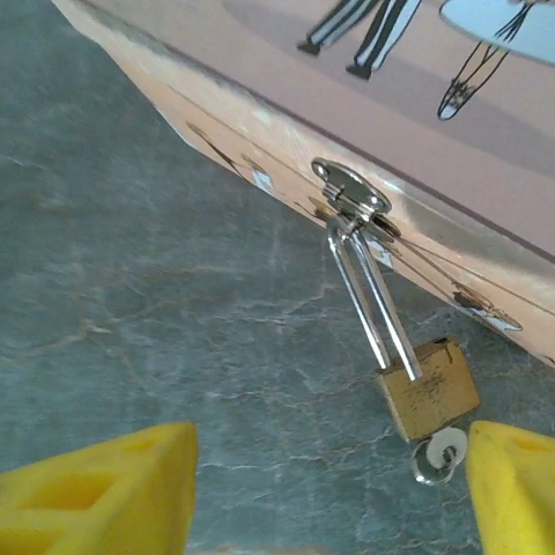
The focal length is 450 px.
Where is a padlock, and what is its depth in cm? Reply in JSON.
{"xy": [429, 390], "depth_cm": 14.9}
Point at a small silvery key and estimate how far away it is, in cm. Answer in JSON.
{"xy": [437, 449], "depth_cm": 15.9}
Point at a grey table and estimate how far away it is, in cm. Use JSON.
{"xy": [95, 254], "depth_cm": 20.5}
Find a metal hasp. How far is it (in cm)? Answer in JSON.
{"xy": [352, 191], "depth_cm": 11.3}
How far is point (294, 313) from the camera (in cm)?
18.2
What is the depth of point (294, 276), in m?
0.19
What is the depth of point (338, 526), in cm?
15.9
